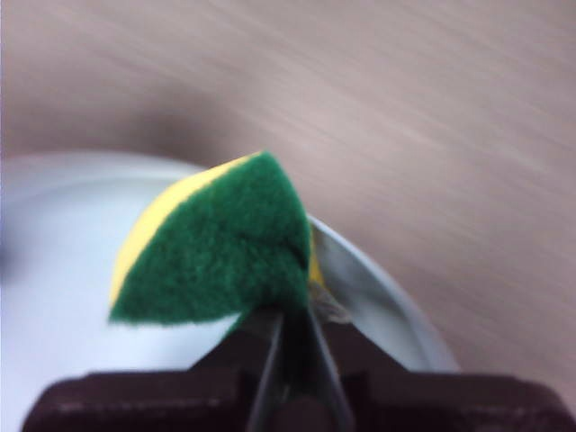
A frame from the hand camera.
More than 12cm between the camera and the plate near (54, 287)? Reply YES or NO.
YES
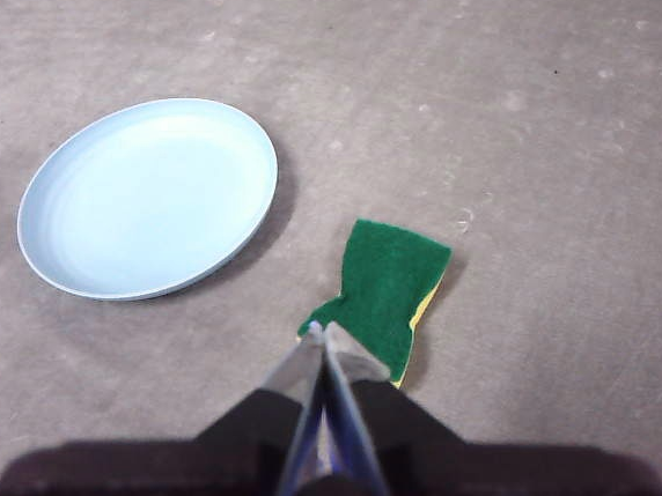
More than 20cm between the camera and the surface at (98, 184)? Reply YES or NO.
YES
